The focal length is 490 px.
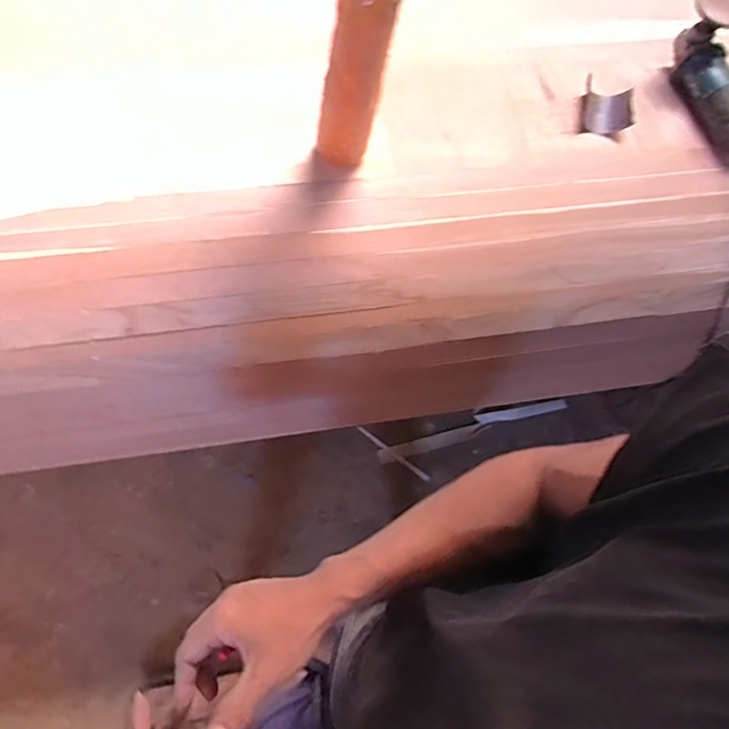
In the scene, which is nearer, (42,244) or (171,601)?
(42,244)

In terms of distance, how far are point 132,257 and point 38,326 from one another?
16.2 centimetres

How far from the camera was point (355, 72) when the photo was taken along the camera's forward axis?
0.606 m

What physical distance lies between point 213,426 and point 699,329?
857 mm

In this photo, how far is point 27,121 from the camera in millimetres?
746

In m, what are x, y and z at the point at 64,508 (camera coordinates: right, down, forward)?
(-0.861, 0.408, 1.358)

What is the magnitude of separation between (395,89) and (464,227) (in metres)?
0.256

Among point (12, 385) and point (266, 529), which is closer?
point (12, 385)

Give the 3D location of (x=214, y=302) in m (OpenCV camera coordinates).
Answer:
(-0.226, -0.094, 0.706)

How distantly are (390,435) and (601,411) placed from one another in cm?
59.2

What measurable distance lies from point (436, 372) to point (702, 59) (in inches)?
27.55

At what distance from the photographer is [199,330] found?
71.8 centimetres

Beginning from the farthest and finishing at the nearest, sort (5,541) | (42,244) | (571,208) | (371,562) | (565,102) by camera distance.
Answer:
(5,541) > (565,102) > (571,208) > (42,244) > (371,562)

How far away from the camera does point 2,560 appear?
1.289m

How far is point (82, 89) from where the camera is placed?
78.2 cm

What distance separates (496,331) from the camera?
2.723 feet

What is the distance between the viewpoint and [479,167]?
0.852 meters

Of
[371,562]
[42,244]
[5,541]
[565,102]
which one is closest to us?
[371,562]

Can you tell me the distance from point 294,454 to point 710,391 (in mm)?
1247

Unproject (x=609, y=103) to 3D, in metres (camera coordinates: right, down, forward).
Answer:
(0.418, -0.456, 0.877)

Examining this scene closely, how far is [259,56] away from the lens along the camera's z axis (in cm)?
78.3

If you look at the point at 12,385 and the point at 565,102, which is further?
the point at 565,102

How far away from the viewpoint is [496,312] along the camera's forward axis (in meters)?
0.821
